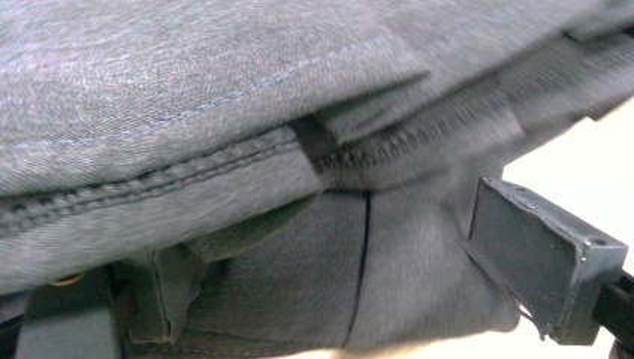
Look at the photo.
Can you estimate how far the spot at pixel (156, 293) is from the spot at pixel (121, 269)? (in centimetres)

0.9 centimeters.

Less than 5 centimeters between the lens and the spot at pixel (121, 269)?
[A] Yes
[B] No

[B]

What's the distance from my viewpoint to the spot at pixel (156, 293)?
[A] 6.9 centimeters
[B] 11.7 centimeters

[A]

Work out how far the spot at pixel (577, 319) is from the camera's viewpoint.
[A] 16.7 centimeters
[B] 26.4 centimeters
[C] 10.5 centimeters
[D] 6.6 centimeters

[D]

